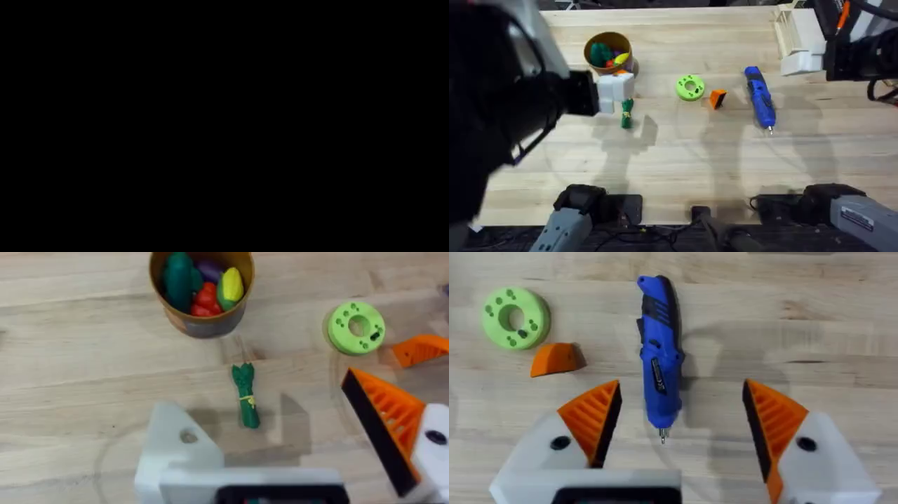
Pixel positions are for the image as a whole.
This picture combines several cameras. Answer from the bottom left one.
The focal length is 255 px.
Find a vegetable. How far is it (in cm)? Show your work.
Pixel: (244, 395)
Edges: (242, 364), (248, 427)
Size in pixels = sqrt((248 - 242)**2 + (427 - 364)**2) = 63 px
Physical size ~ 10.3 cm
Depth = focal length * physical size / size in pixels = 255 * 10.3 / 63 = 41.7 cm
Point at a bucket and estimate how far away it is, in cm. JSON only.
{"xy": [201, 287], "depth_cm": 39.6}
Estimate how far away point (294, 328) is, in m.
0.469
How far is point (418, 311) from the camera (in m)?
0.494
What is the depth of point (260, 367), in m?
0.440
